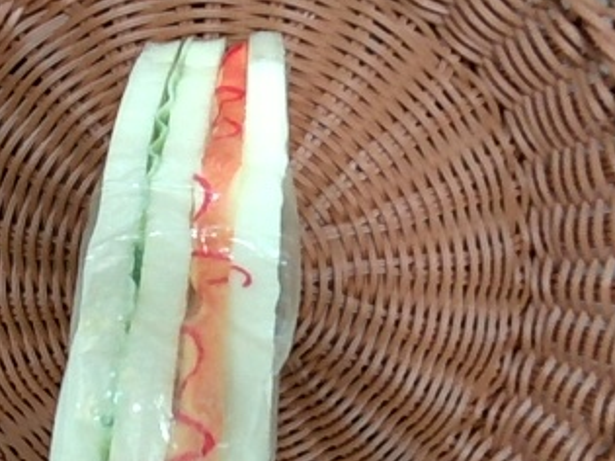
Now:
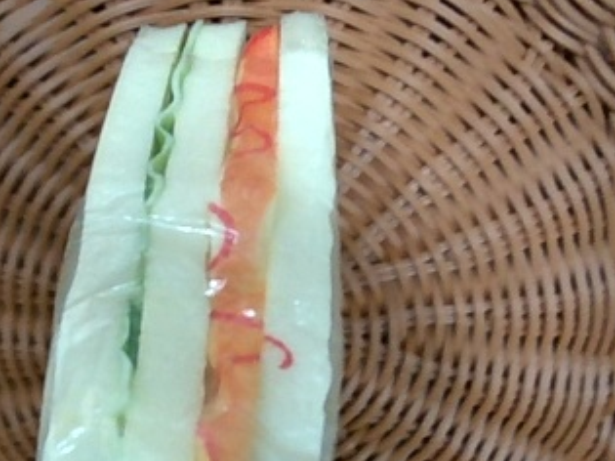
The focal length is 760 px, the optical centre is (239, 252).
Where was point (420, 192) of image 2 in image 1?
[358, 169]
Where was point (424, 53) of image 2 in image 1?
[361, 62]
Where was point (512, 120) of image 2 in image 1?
[428, 114]
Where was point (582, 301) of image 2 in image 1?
[485, 257]
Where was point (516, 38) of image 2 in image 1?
[431, 51]
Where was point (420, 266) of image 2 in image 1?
[358, 227]
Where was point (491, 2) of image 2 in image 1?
[412, 24]
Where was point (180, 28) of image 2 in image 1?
[175, 43]
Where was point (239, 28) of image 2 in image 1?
[220, 44]
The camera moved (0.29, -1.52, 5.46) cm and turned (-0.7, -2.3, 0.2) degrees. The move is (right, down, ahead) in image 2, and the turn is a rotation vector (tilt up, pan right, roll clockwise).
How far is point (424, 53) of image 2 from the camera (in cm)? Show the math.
Match in image 1: (361, 62)
Lens distortion: small
Corrected for the turn = (361, 62) rotated by (0.7, 2.3, -0.2) degrees = (392, 50)
Disparity in x = 392 - 424 = -32 px
Pixels from centre = 392 - 239 = 153 px
Depth = (focal length * move right - pixels from centre * move ahead) / disparity = (760 * 0.29 - 153 * 5.46) / (-32) = (220.4 - 835.38) / (-32) = -614.98 / (-32) = 19.2 cm
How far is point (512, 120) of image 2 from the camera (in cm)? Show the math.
Match in image 1: (428, 114)
Lens distortion: small
Corrected for the turn = (428, 114) rotated by (0.7, 2.3, -0.2) degrees = (461, 102)
Disparity in x = 461 - 512 = -51 px
Pixels from centre = 461 - 239 = 222 px
Depth = (focal length * move right - pixels from centre * move ahead) / disparity = (760 * 0.29 - 222 * 5.46) / (-51) = (220.4 - 1212.12) / (-51) = -991.72 / (-51) = 19.4 cm
